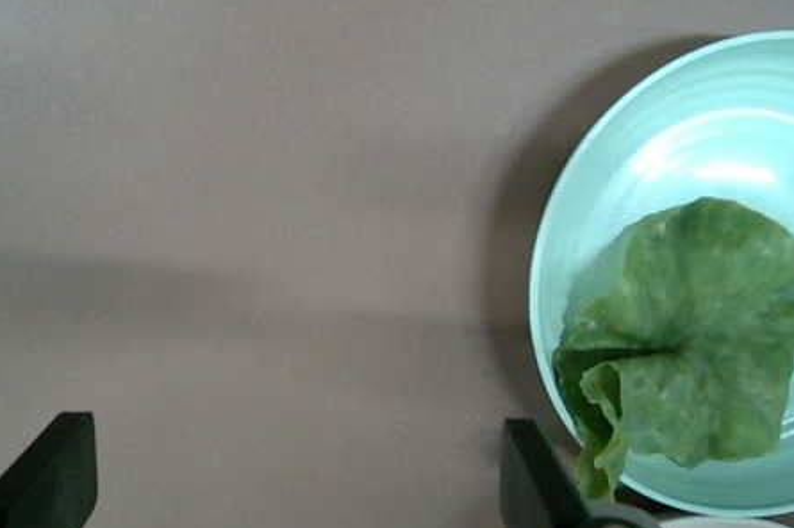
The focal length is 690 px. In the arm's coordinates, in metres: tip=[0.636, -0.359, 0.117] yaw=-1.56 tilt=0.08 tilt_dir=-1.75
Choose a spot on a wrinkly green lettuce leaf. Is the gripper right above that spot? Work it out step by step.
Wrinkly green lettuce leaf: pixel (687, 320)
Spot straight below the gripper: (294, 311)
Gap right in the image ≈ 0.162 m
Gap up in the image ≈ -0.008 m
Image right, in the arm's axes = (cos(yaw), sin(yaw)) = (cos(-1.56), sin(-1.56)) = (0.011, -1.000)
Image up, in the arm's axes = (-sin(yaw), cos(yaw)) = (1.000, 0.011)
Move = gap right × image right + gap up × image up = 0.162 × (0.011, -1.000) + (-0.008) × (1.000, 0.011) = (-0.006, -0.162) m
Goal = tip + move = (0.636, -0.359) + (-0.006, -0.162) = (0.630, -0.521) m
Length of the move = √((-0.006)² + (-0.162)²) = 0.162 m
Lined up (within 0.02 m)? 0.162 ≥ 0.02, so no
